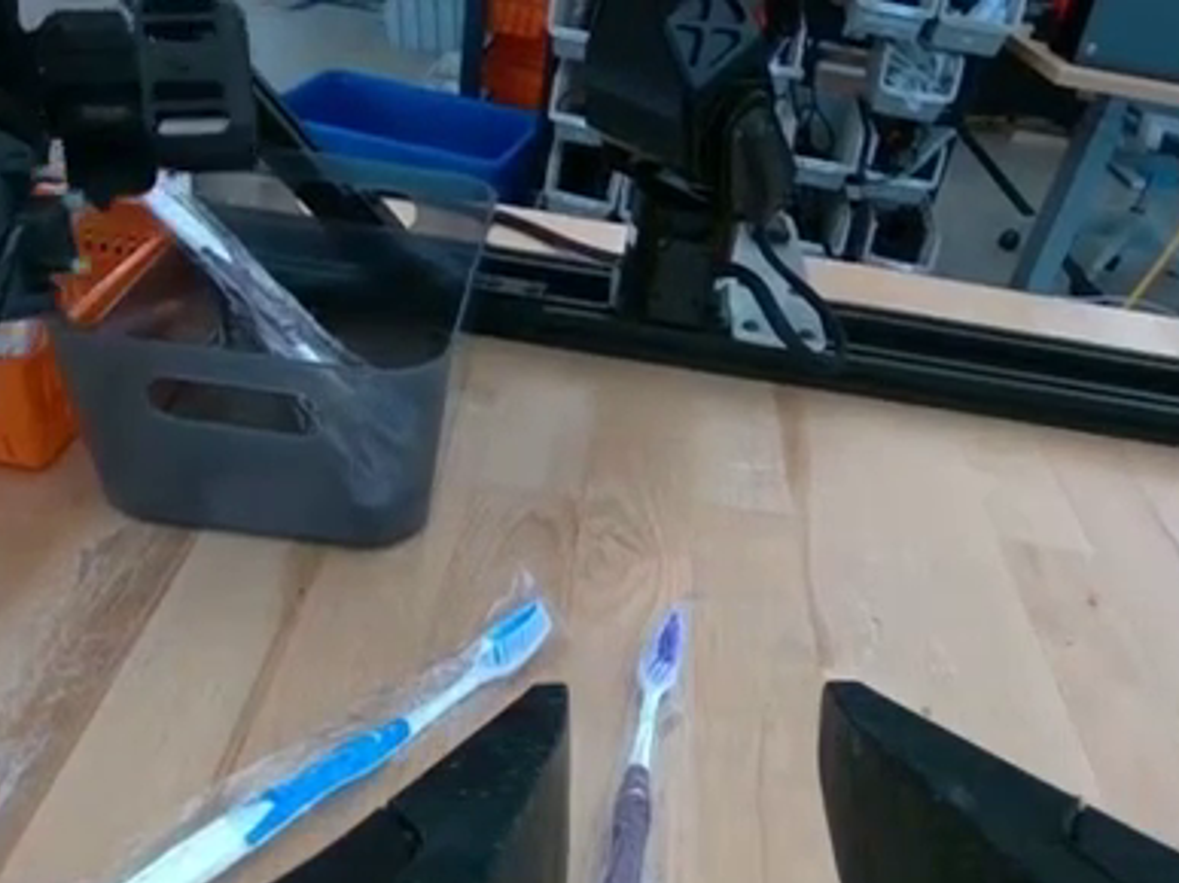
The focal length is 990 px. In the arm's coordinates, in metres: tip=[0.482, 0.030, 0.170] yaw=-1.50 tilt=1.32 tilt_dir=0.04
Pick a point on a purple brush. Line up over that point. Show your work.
Purple brush: at (629, 796)
Where the gripper would land: below the image
Gap right in the image ~ 0.017 m
Gap up in the image ~ 0.125 m
Image right, in the arm's axes = (cos(yaw), sin(yaw)) = (cos(-1.50), sin(-1.50)) = (0.071, -0.997)
Image up, in the arm's axes = (-sin(yaw), cos(yaw)) = (0.997, 0.071)
Move = gap right * image right + gap up * image up = 0.017 * (0.071, -0.997) + 0.125 * (0.997, 0.071) = (0.126, -0.008) m
Target = tip + move = (0.482, 0.030) + (0.126, -0.008) = (0.608, 0.022) m
Distance to move = sqrt(0.126**2 + (-0.008)**2) = 0.126 m
Lined up before the move (within 0.02 m)? 0.126 >= 0.02, so no
